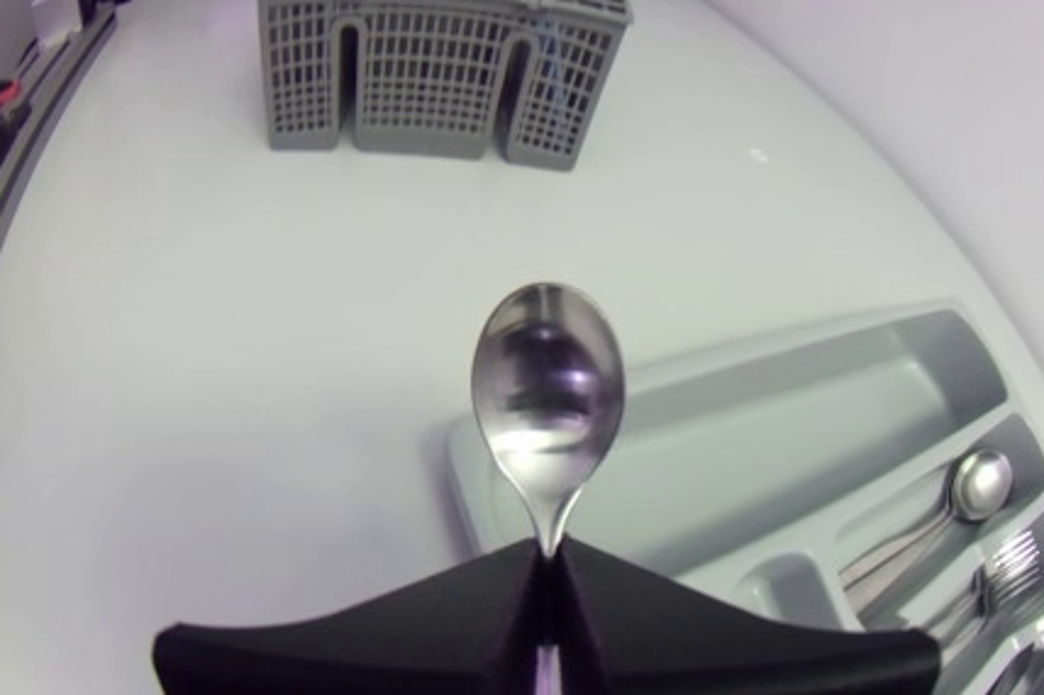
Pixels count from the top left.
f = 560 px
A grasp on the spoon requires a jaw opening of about 1.0 inches.
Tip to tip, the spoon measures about 1.9 inches.
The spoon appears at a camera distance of 3.7 inches.
